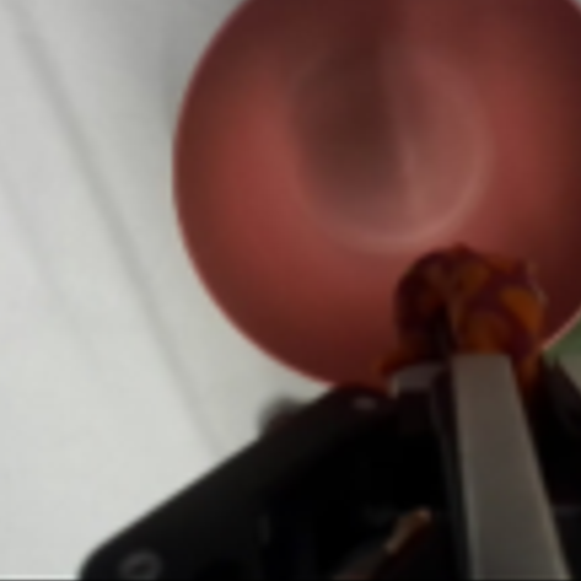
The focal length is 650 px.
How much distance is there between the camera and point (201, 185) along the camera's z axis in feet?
0.842

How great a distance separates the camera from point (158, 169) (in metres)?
0.306

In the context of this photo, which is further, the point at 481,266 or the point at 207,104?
the point at 207,104

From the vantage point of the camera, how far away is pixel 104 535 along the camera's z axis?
37.6cm

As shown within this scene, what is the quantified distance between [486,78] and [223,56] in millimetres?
118

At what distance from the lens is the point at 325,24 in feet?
0.861

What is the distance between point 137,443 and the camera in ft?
1.167

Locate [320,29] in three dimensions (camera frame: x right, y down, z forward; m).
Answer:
(0.012, -0.109, 0.265)

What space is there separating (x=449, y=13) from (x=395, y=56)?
31 mm

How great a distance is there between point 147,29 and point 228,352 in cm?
15.7

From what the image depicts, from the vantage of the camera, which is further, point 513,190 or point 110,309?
point 110,309

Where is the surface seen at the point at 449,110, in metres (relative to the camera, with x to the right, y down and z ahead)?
(0.072, -0.082, 0.286)

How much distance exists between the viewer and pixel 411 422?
110 mm

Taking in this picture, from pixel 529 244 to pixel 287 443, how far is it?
214 mm

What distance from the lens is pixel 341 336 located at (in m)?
0.288

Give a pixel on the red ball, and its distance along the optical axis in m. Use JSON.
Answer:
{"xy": [465, 298], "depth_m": 0.132}

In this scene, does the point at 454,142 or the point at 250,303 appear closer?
the point at 250,303

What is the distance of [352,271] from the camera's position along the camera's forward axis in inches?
12.16
